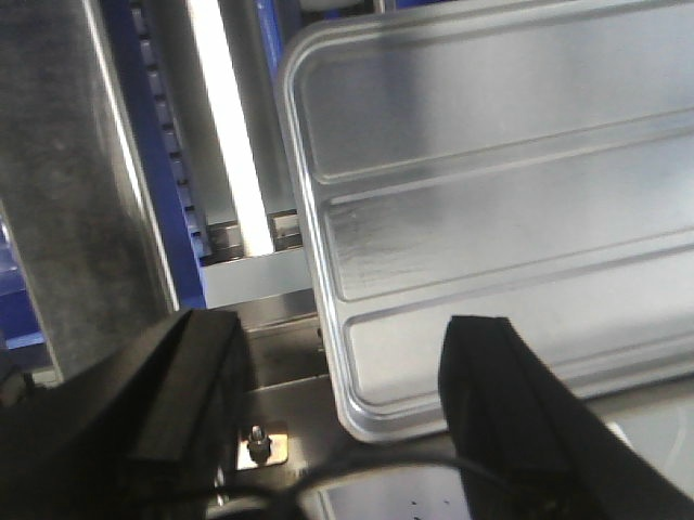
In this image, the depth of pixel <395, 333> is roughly 20.1 centimeters.
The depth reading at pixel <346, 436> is 24.1 centimeters.
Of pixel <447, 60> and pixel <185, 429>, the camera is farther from pixel <447, 60>.
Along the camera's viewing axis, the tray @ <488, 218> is 19.5 centimeters out.
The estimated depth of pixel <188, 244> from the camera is 20.1 centimeters.
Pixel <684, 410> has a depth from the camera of 21.6 centimeters.
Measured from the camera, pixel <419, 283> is 19.8 centimeters away.
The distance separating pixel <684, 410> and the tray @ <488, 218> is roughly 11.6 centimeters.
